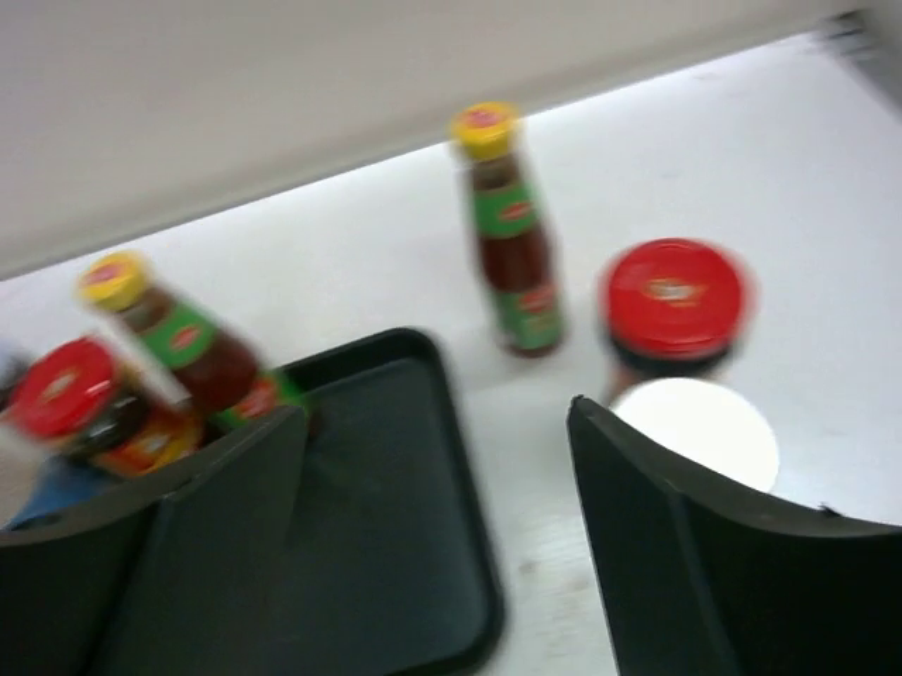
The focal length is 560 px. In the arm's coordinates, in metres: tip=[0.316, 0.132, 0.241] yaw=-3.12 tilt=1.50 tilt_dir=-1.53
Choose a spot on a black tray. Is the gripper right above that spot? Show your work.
Black tray: at (386, 583)
Where the gripper would land: (551, 589)
Gap right in the image ≈ -0.102 m
Gap up in the image ≈ 0.009 m
Image right, in the arm's axes = (cos(yaw), sin(yaw)) = (cos(-3.12), sin(-3.12)) = (-1.000, -0.022)
Image up, in the arm's axes = (-sin(yaw), cos(yaw)) = (0.022, -1.000)
Move = gap right * image right + gap up * image up = -0.102 * (-1.000, -0.022) + 0.009 * (0.022, -1.000) = (0.102, -0.007) m
Goal = tip + move = (0.316, 0.132) + (0.102, -0.007) = (0.418, 0.125) m
Length of the move = sqrt(0.102^2 + (-0.007)^2) = 0.102 m
Lined up (within 0.02 m)? 0.102 >= 0.02, so no
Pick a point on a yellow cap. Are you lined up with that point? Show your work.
Yellow cap: at (484, 130)
Where the gripper would land: (551, 589)
Gap right in the image ≈ 0.014 m, after correcting for the viewing angle (in raw pixels, the point is left of the landing spot)
Gap up in the image ≈ 0.166 m
Image right, in the arm's axes = (cos(yaw), sin(yaw)) = (cos(-3.12), sin(-3.12)) = (-1.000, -0.022)
Image up, in the arm's axes = (-sin(yaw), cos(yaw)) = (0.022, -1.000)
Move = gap right * image right + gap up * image up = 0.014 * (-1.000, -0.022) + 0.166 * (0.022, -1.000) = (-0.010, -0.166) m
Goal = tip + move = (0.316, 0.132) + (-0.010, -0.166) = (0.306, -0.034) m
Length of the move = sqrt((-0.010)^2 + (-0.166)^2) = 0.166 m
Lined up (within 0.02 m)? 0.166 >= 0.02, so no
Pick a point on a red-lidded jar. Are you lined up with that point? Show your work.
Red-lidded jar: at (674, 295)
Where the gripper would land: (551, 589)
Gap right in the image ≈ 0.086 m
Gap up in the image ≈ 0.094 m
Image right, in the arm's axes = (cos(yaw), sin(yaw)) = (cos(-3.12), sin(-3.12)) = (-1.000, -0.022)
Image up, in the arm's axes = (-sin(yaw), cos(yaw)) = (0.022, -1.000)
Move = gap right * image right + gap up * image up = 0.086 * (-1.000, -0.022) + 0.094 * (0.022, -1.000) = (-0.084, -0.096) m
Goal = tip + move = (0.316, 0.132) + (-0.084, -0.096) = (0.232, 0.036) m
Length of the move = sqrt((-0.084)^2 + (-0.096)^2) = 0.128 m
Lined up (within 0.02 m)? 0.128 >= 0.02, so no
